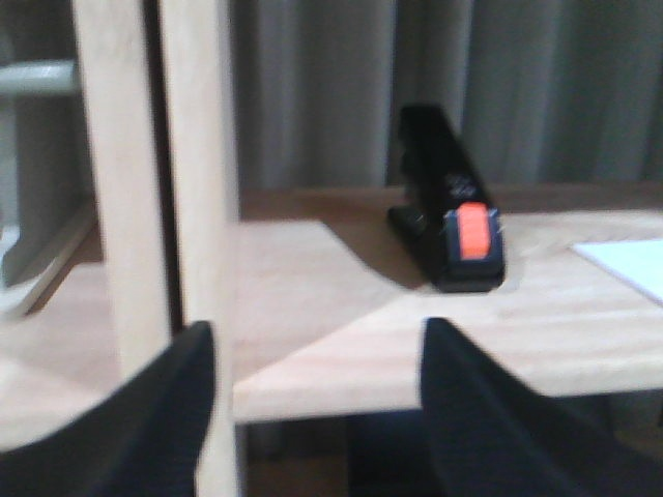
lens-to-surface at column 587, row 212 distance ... 17 inches
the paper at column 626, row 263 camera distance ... 14 inches
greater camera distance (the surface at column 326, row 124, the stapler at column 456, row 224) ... The surface at column 326, row 124
